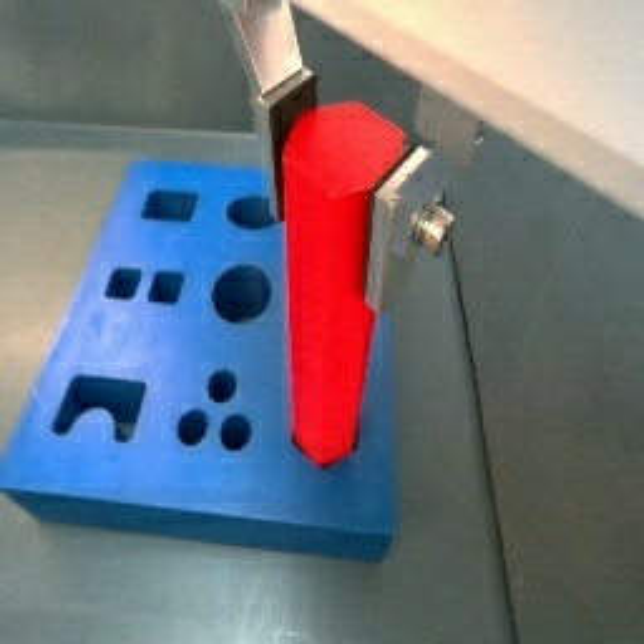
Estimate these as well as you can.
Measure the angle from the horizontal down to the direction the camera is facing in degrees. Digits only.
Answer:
53
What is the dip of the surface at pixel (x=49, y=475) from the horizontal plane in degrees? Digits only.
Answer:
1
